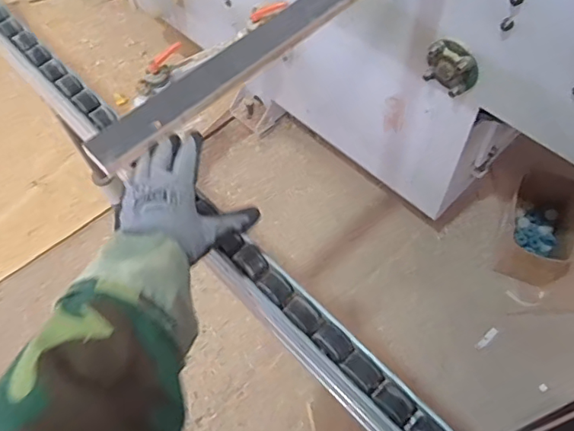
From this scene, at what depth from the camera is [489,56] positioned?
928mm

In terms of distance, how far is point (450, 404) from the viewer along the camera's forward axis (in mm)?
1405

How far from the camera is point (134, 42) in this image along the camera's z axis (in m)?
2.050

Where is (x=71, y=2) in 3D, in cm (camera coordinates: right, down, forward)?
(-87.5, -86.7, 212.3)

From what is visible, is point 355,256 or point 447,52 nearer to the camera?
point 447,52

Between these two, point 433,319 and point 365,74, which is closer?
point 365,74

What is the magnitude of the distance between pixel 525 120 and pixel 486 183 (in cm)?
72.0

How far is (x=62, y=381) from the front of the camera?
1.066ft

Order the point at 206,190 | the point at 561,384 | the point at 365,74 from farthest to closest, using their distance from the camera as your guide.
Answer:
the point at 206,190, the point at 561,384, the point at 365,74

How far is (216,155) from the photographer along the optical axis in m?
1.718

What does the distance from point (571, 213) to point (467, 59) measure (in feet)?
2.550

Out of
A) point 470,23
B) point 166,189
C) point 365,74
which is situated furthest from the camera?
point 365,74

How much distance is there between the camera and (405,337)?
4.813ft

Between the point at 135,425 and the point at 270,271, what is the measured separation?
0.765ft

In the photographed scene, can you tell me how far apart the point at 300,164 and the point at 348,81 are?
53.2 centimetres

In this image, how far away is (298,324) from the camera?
51.8 cm

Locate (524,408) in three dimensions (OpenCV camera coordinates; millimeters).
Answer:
(614, 498, 1357)

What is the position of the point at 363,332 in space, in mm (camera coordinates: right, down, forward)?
(219, 334, 1506)

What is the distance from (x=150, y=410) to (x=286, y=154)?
1458 mm

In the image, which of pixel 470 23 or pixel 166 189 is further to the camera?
pixel 470 23

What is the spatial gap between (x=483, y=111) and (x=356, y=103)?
364mm

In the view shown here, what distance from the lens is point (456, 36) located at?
950 millimetres

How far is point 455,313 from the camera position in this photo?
1453 mm
